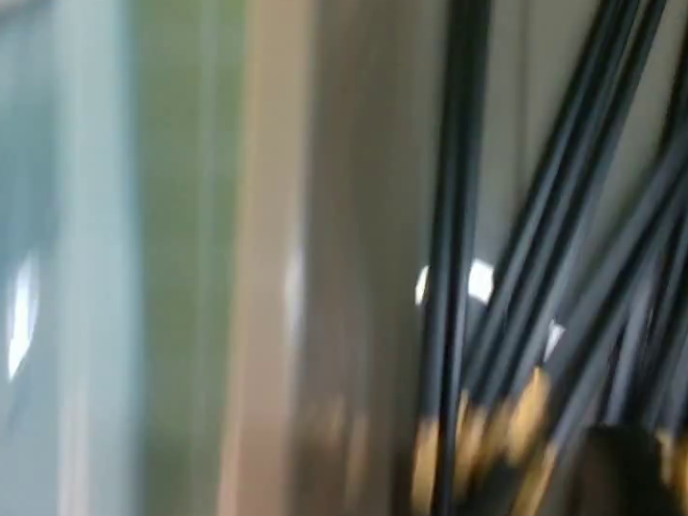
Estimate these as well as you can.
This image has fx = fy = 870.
How far apart are the spot at pixel <261, 251> and the spot at pixel <249, 188> in real space, point to point? Reply in plain English.
The spot at pixel <261, 251> and the spot at pixel <249, 188> are 0.8 in apart.
Camera-to-spot at pixel <240, 353> range? Reply in plain English.
In camera coordinates, the spot at pixel <240, 353> has a depth of 10.4 in.
How far does the spot at pixel <249, 188> lie from the point of view of this shot? Reply in plain English.
By my estimate, the spot at pixel <249, 188> is 10.6 in from the camera.
Looking at this photo, what's the depth of the spot at pixel <509, 1>? Reply in plain English.
The spot at pixel <509, 1> appears at a camera distance of 10.1 in.
i need the depth for the spot at pixel <261, 251>
Reply in plain English.
By my estimate, the spot at pixel <261, 251> is 10.5 in from the camera.
how far apart the spot at pixel <372, 259> and the spot at pixel <43, 315>
Reply in plain English.
distance from the spot at pixel <372, 259> to the spot at pixel <43, 315> is roughly 4.1 in
